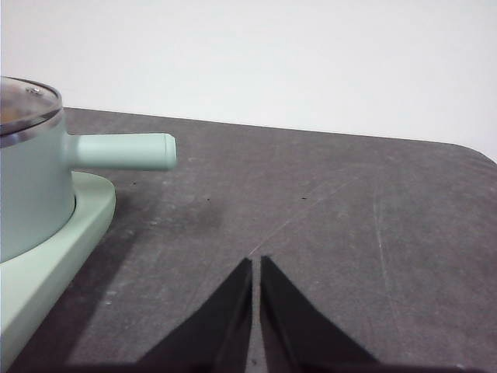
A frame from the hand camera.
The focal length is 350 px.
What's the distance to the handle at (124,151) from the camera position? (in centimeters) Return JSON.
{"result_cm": 28.1}
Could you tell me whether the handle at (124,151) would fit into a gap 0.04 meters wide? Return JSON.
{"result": true}
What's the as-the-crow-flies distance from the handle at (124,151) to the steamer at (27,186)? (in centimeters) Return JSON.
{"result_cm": 7.1}
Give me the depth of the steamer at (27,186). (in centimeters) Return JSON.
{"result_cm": 23.6}
